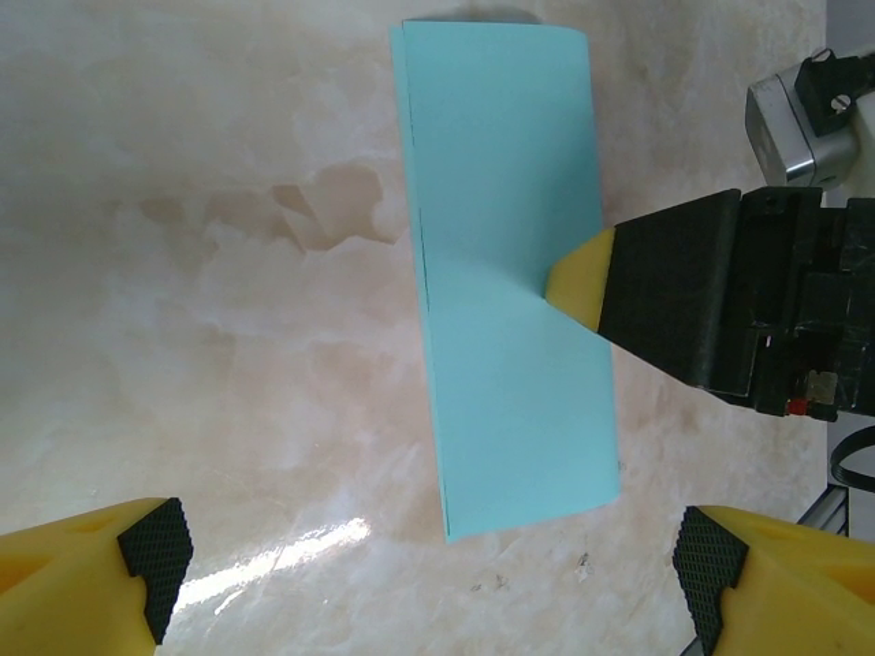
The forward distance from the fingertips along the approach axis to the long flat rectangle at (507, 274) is 0.145 meters.
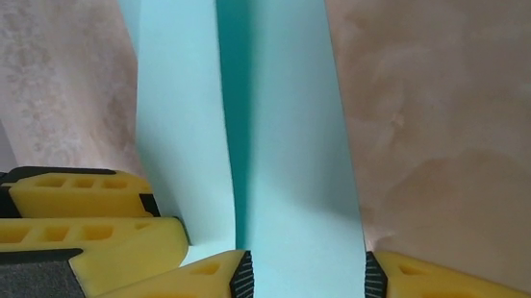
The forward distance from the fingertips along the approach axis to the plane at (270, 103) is 0.026 meters.
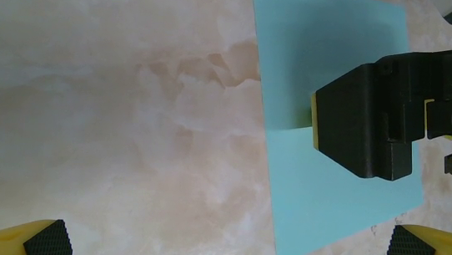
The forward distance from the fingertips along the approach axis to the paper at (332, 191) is 0.124 meters.
